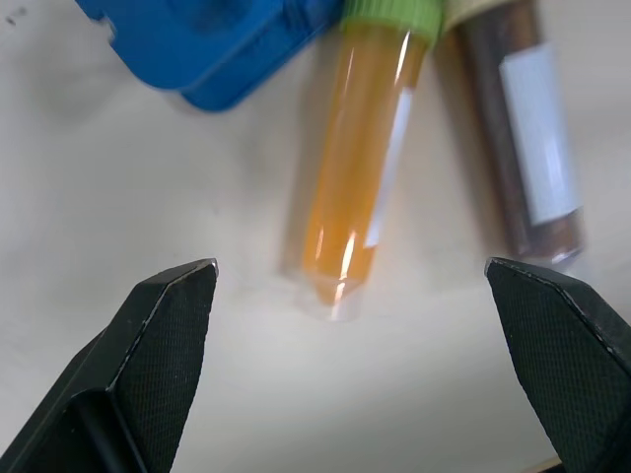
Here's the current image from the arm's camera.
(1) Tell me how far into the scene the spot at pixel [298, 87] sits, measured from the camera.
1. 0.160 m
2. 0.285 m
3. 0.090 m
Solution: 1
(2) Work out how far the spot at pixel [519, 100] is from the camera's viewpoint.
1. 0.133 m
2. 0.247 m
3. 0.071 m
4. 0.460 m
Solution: 1
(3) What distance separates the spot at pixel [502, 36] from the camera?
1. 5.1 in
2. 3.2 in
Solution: 1
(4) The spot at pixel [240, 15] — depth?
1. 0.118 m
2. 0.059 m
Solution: 1
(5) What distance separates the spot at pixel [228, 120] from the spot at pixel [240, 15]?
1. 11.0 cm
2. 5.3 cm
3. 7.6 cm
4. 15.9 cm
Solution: 2
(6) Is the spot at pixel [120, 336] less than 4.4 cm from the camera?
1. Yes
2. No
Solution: 2
